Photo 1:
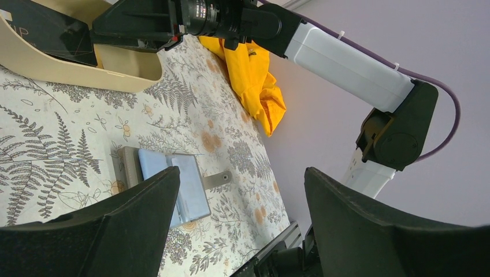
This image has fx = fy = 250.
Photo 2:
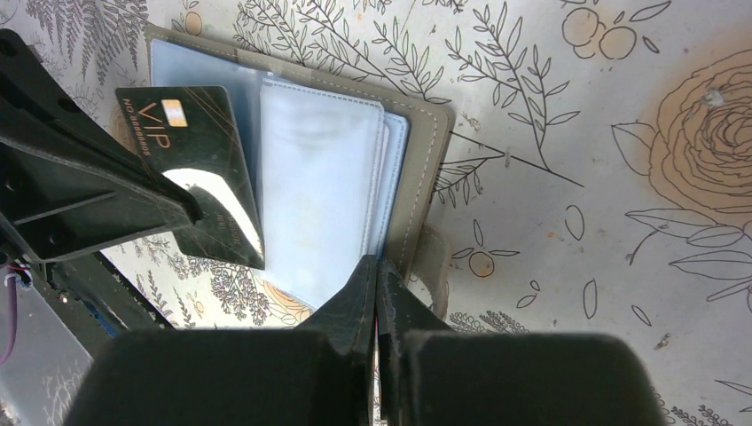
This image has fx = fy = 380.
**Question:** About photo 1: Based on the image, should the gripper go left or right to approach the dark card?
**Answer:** left

